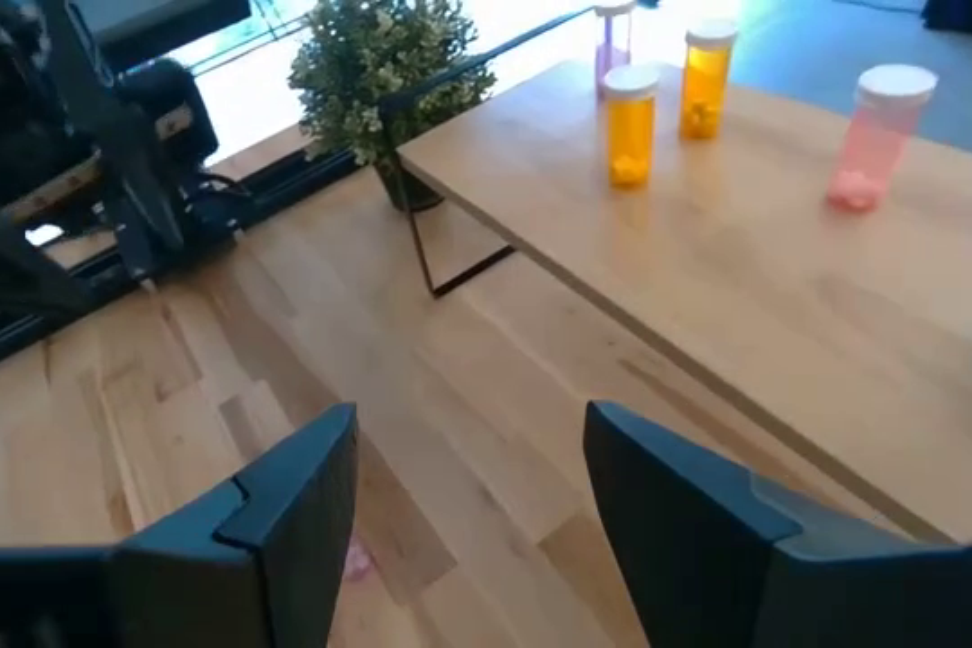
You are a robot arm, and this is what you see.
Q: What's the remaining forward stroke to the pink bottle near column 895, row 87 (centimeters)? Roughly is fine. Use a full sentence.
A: Measured along the approach axis, the fingertips are short of the pink bottle near column 895, row 87 by 17 cm.
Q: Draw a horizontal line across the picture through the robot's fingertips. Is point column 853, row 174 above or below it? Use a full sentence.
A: In the picture, point column 853, row 174 is above the robot's fingertips.
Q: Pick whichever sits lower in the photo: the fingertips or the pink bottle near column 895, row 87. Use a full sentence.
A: In the photo, the fingertips appear lower than the pink bottle near column 895, row 87.
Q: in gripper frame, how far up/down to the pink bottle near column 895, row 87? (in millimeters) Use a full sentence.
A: The TCP, moving up or down in the end effector's frame to center on the pink bottle near column 895, row 87, needs to go 65 mm up.
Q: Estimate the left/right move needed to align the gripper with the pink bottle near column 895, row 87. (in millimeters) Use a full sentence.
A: The horizontal offset in the image from the tool tip to the pink bottle near column 895, row 87 is 185 mm right.
